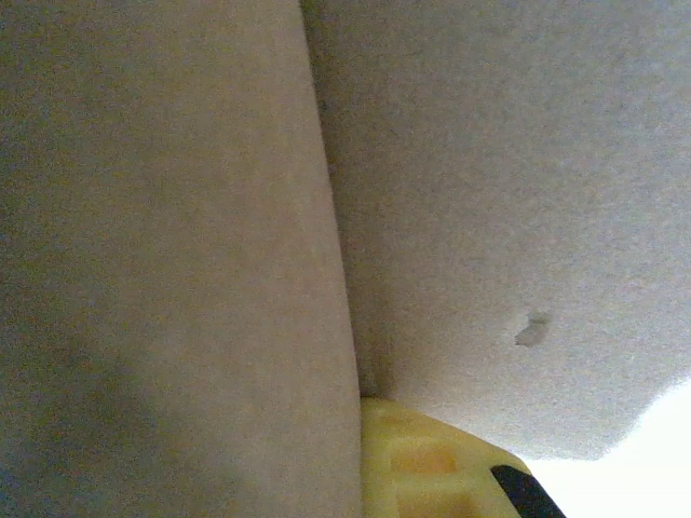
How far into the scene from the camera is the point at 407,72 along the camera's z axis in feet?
0.150

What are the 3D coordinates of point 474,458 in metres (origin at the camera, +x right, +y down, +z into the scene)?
(0.019, 0.031, 0.065)

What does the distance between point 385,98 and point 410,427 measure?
5.6 centimetres

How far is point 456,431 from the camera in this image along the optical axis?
0.240 ft

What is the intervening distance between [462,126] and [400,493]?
0.049 metres

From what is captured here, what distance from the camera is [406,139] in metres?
0.051

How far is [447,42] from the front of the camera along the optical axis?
0.143ft

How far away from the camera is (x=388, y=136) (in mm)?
51

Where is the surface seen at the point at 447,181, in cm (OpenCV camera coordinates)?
(1.3, -1.0, 5.4)

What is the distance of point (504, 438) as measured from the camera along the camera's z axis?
99 millimetres

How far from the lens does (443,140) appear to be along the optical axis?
5.0 cm

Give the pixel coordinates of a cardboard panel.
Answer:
(518, 162)

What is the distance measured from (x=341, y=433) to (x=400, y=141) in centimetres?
4.1

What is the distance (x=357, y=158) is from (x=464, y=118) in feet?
0.044

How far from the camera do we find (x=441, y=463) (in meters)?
0.071
